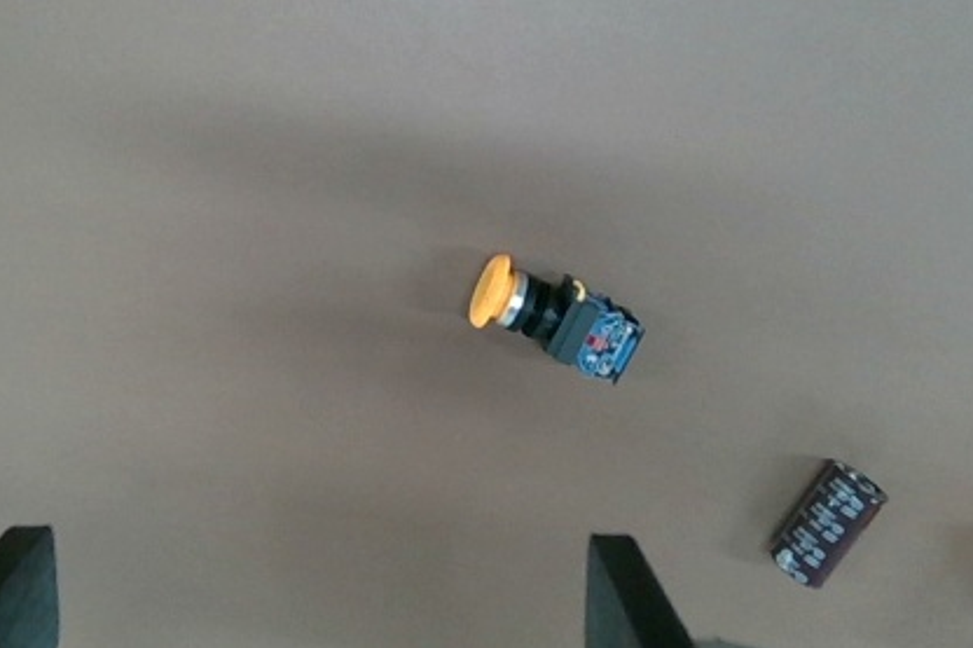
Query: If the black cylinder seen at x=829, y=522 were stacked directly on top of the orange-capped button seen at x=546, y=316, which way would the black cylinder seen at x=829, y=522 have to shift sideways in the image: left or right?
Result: left
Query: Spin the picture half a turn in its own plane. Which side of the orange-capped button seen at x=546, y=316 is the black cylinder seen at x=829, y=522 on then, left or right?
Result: left
